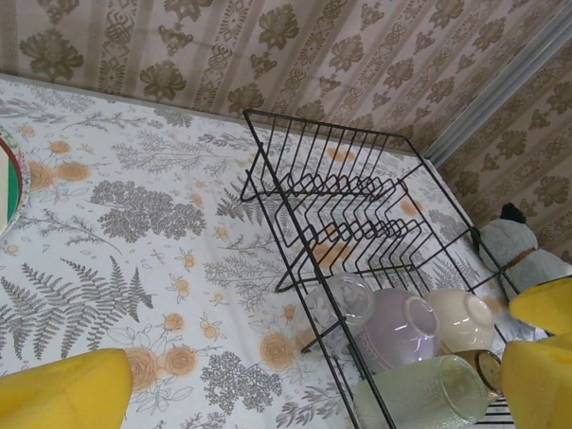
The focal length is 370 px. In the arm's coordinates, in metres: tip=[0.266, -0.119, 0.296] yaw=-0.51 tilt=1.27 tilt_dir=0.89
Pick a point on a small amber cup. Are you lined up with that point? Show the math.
Small amber cup: pixel (488, 364)
Going straight down, the gripper lands: below the picture
Gap right in the picture ~ 0.326 m
Gap up in the picture ~ 0.138 m
Picture right, in the arm's axes = (cos(yaw), sin(yaw)) = (cos(-0.51), sin(-0.51)) = (0.873, -0.488)
Picture up, in the arm's axes = (-sin(yaw), cos(yaw)) = (0.488, 0.873)
Move = gap right * picture right + gap up * picture up = 0.326 * (0.873, -0.488) + 0.138 * (0.488, 0.873) = (0.352, -0.039) m
Goal = tip + move = (0.266, -0.119) + (0.352, -0.039) = (0.618, -0.158) m
Distance to move = sqrt(0.352**2 + (-0.039)**2) = 0.354 m
Lined up (within 0.02 m)? 0.354 >= 0.02, so no
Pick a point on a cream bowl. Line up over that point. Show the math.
Cream bowl: pixel (459, 317)
Going straight down, the gripper lands: below the picture
Gap right in the picture ~ 0.322 m
Gap up in the picture ~ 0.204 m
Picture right, in the arm's axes = (cos(yaw), sin(yaw)) = (cos(-0.51), sin(-0.51)) = (0.873, -0.488)
Picture up, in the arm's axes = (-sin(yaw), cos(yaw)) = (0.488, 0.873)
Move = gap right * picture right + gap up * picture up = 0.322 * (0.873, -0.488) + 0.204 * (0.488, 0.873) = (0.381, 0.021) m
Goal = tip + move = (0.266, -0.119) + (0.381, 0.021) = (0.647, -0.098) m
Distance to move = sqrt(0.381**2 + 0.021**2) = 0.382 m
Lined up before moving (within 0.02 m)? 0.382 >= 0.02, so no
